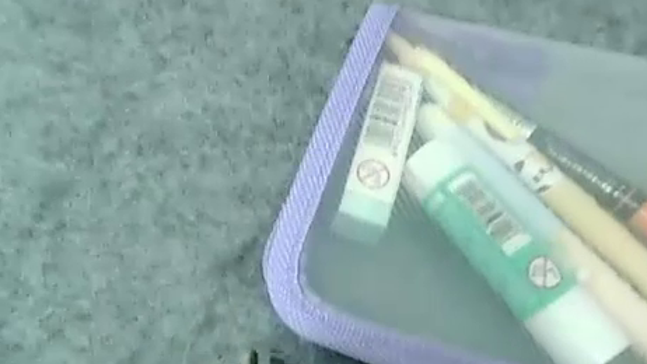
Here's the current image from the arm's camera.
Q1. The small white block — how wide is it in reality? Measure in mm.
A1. 17 mm

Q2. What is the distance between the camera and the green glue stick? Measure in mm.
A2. 196 mm

